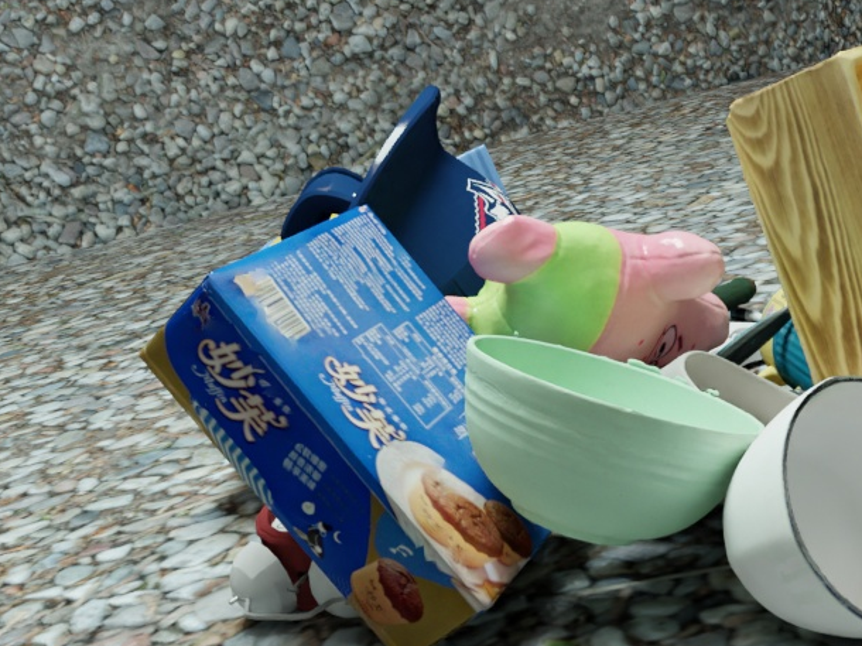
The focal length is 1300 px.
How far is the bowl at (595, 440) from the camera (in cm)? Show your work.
Opposite edges: (466, 357), (764, 425)
Actual span ≈ 15.0 cm
Span in the image = √((764 − 466)² + (425 − 357)²) = 306 px
Depth = focal length × actual span ÷ span in the image = 1300 × 15.0 ÷ 306 = 63.7 cm
